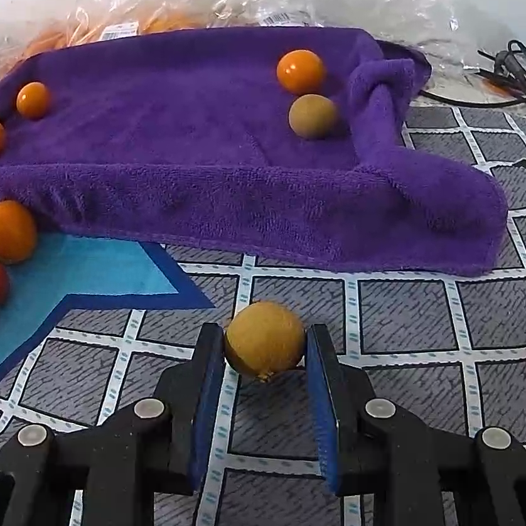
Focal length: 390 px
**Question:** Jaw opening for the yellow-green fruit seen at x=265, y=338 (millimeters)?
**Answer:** Close to 24 millimeters.

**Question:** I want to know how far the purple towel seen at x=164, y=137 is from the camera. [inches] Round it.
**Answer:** It's 9 inches away.

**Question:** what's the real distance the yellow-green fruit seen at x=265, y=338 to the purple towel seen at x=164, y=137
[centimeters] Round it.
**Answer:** Approximately 16 centimeters.

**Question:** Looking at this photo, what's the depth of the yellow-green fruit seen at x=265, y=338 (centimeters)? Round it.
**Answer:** Around 11 centimeters.

